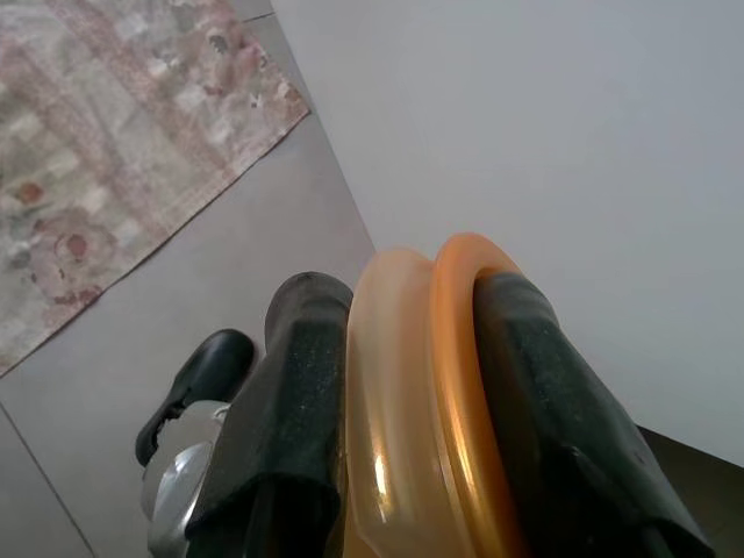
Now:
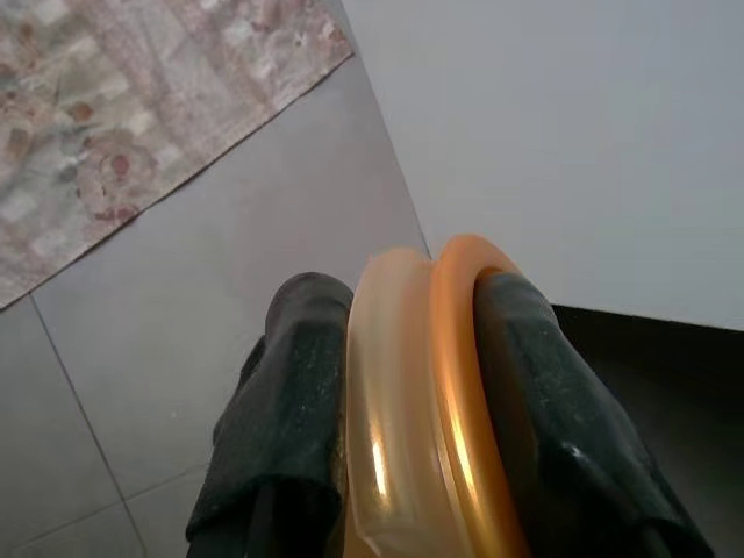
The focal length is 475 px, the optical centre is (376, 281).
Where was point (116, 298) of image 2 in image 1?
[85, 380]
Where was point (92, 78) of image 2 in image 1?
[38, 157]
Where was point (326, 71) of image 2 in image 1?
[283, 132]
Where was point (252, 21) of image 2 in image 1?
[205, 85]
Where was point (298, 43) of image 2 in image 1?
[253, 105]
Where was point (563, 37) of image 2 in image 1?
[525, 162]
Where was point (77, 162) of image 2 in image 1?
[29, 246]
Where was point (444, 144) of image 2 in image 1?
[410, 215]
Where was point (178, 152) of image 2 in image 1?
[138, 227]
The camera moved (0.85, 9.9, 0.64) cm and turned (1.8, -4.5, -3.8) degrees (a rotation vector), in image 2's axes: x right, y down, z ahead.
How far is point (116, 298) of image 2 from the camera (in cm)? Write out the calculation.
Same point in image 1: (85, 380)
Lens distortion: small
With the camera's turn undone = (85, 380) rotated by (-1.8, 4.5, 3.8) degrees = (126, 373)
Disparity in y = 373 - 298 = 75 px
Pixels from centre = 373 - 281 = 92 px
Depth = (focal length · move down - pixels from centre · move ahead) / disparity = (475 · 9.9 - 92 · 0.64) / 75 = (4702.5 - 58.88) / 75 = 4643.62 / 75 = 61.9 cm
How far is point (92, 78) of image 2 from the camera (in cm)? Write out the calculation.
Same point in image 1: (38, 157)
Lens distortion: small
With the camera's turn undone = (38, 157) rotated by (-1.8, 4.5, 3.8) degrees = (101, 159)
Disparity in y = 159 - 78 = 81 px
Pixels from centre = 159 - 281 = -122 px
Depth = (focal length · move down - pixels from centre · move ahead) / disparity = (475 · 9.9 - (-122) · 0.64) / 81 = (4702.5 - (-78.08)) / 81 = 4780.58 / 81 = 59.0 cm
